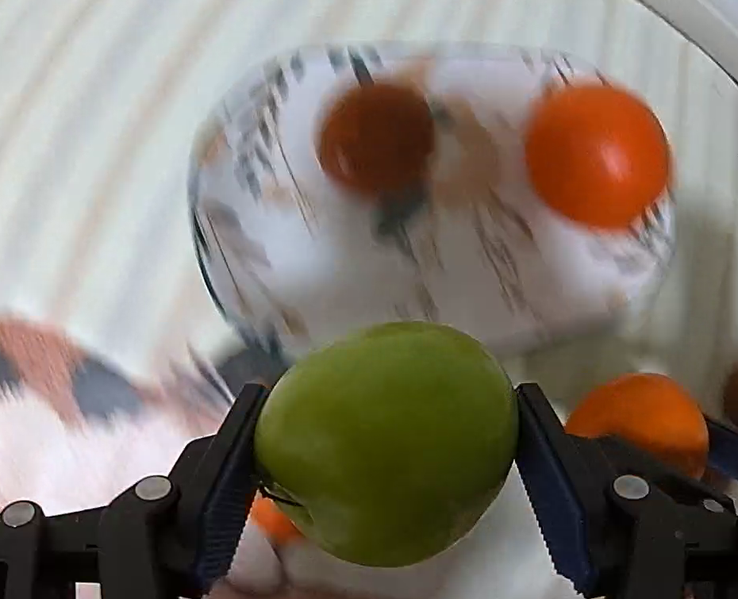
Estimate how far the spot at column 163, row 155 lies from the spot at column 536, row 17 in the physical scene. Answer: 25.9 cm.
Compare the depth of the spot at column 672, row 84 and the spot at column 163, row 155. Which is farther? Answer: The spot at column 672, row 84.
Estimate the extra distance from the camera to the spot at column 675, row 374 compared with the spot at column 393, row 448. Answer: 19.9 cm.
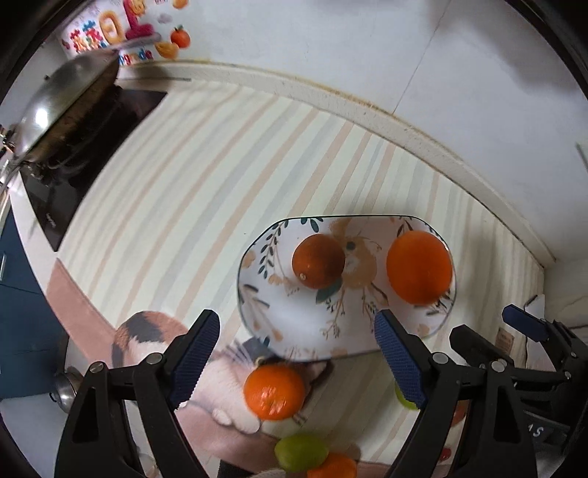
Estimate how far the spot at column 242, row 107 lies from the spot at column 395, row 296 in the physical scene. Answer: 38.5 cm.
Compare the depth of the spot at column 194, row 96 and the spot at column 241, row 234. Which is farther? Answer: The spot at column 194, row 96.
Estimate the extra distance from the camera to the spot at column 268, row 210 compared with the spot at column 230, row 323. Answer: 3.9 cm.
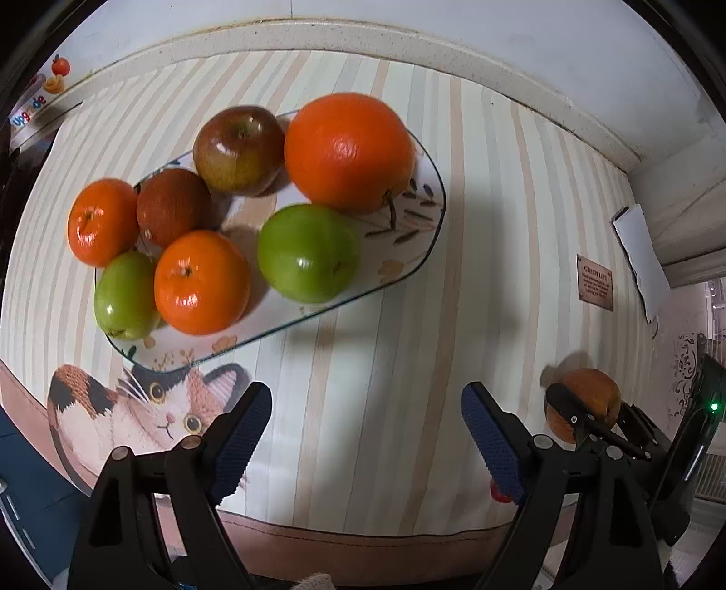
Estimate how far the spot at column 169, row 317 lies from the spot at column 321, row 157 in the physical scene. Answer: 12.1 cm.
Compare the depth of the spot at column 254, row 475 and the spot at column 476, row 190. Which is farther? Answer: The spot at column 476, row 190.
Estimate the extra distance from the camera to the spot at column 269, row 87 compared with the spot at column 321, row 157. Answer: 8.1 cm.
